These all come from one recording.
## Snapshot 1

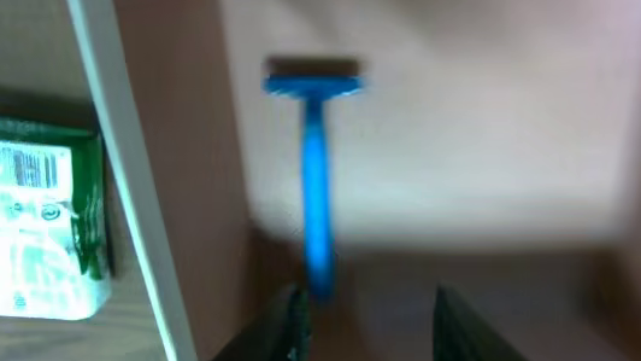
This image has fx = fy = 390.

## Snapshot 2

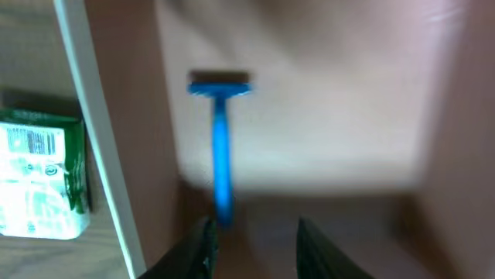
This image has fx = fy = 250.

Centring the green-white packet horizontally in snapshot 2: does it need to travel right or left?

right

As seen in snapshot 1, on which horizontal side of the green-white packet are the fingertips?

right

